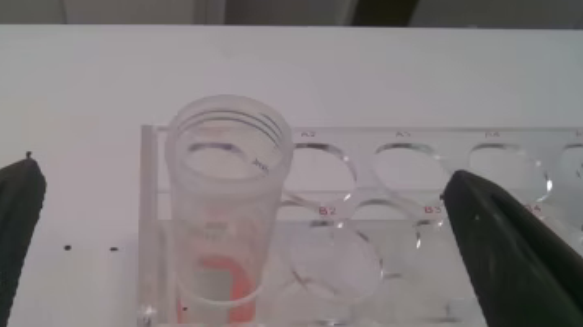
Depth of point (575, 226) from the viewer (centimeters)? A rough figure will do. 21 cm
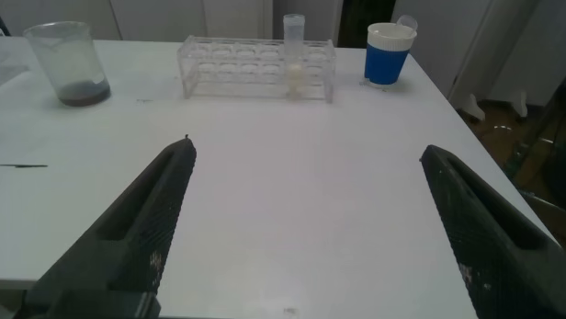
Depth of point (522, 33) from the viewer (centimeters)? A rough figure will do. 161 cm
